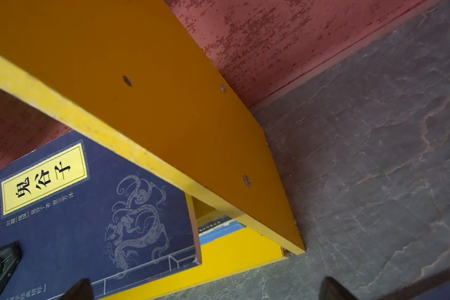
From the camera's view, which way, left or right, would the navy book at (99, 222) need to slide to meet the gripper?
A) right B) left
A

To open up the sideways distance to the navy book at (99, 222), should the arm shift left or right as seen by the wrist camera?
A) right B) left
A

